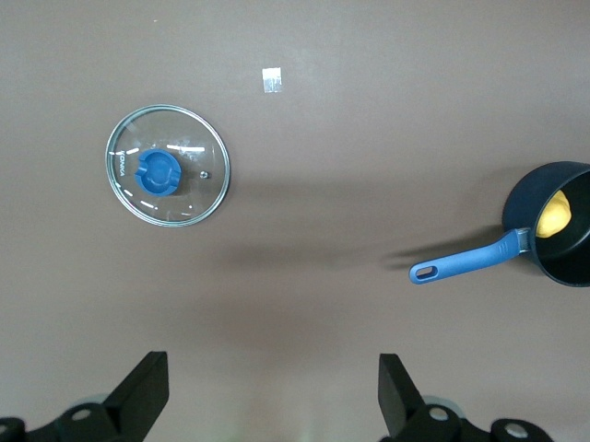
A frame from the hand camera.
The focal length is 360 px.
> Centered and lined up on top of the lid seen at 167,156, would the blue knob seen at 159,172 extend past both ends of it?
[A] yes [B] no
B
> Along a one-metre shelf, which could you line up more of, end to end: the blue knob seen at 159,172 or the lid seen at 167,156?
[A] the lid [B] the blue knob
B
> If the blue knob seen at 159,172 had to be moved to sit on the centre marker, should it go left or right?
[A] right [B] left
A
